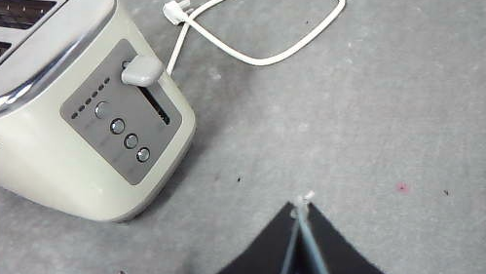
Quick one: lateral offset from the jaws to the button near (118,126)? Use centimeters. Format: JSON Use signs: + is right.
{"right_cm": -15.7}
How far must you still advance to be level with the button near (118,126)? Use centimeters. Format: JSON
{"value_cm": 22.9}
